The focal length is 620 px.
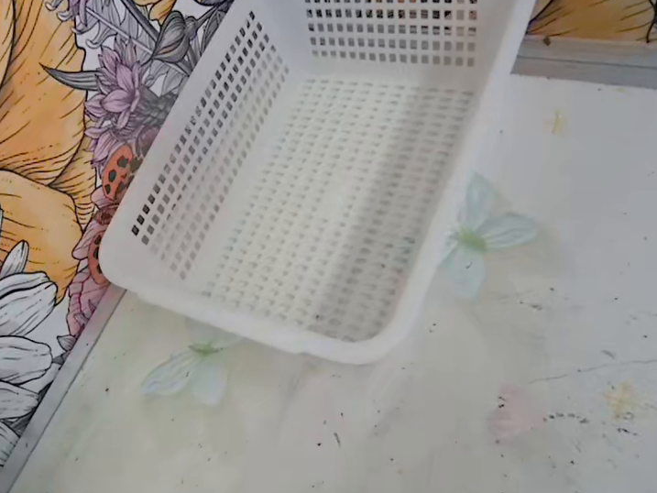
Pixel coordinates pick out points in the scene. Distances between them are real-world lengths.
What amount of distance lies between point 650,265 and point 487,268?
0.11m

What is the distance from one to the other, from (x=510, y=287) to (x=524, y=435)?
11.1cm

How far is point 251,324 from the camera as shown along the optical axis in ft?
1.41

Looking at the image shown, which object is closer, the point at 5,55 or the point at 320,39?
the point at 5,55

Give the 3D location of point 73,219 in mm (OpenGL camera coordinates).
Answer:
(-254, 26, -576)

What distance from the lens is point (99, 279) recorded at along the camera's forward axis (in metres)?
0.63

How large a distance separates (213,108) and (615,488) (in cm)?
43.0

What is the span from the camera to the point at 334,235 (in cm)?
57.5

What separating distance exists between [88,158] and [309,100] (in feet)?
0.78

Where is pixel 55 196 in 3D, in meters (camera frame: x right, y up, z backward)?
(-0.260, 0.045, -0.549)

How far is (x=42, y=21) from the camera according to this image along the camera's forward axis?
19.60 inches

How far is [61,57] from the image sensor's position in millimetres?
523

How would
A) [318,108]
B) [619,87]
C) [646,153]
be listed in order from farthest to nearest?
[318,108] > [619,87] > [646,153]

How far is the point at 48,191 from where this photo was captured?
54.0cm

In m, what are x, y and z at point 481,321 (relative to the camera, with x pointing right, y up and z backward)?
(0.112, -0.055, -0.510)

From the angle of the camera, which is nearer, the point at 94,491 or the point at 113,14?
the point at 94,491

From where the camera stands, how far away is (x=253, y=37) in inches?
24.80

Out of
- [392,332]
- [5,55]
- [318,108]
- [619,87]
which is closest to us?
[392,332]

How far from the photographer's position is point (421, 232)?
0.56m

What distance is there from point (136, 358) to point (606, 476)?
381 millimetres

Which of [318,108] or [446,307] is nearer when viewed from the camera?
[446,307]

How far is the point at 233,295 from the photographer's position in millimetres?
567

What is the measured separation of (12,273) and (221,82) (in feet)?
0.86
